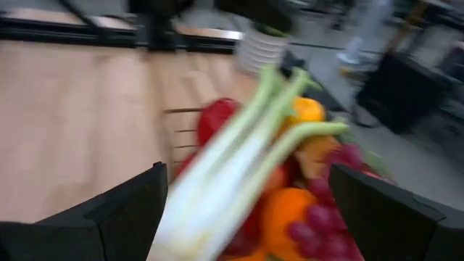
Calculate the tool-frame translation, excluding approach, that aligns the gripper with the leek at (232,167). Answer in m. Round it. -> Left by 0.01 metres, down by 0.04 metres.
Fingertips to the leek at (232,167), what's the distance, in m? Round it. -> About 0.09 metres.
